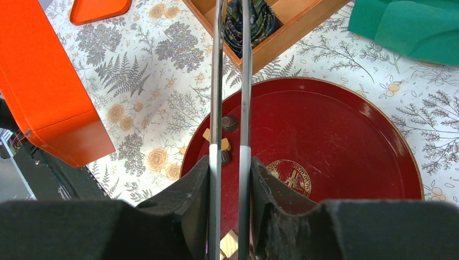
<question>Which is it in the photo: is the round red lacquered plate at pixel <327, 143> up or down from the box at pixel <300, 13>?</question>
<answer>down</answer>
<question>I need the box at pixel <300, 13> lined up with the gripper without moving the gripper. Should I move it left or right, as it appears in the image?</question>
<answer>left</answer>
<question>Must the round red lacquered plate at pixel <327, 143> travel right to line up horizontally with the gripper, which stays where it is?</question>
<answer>no</answer>
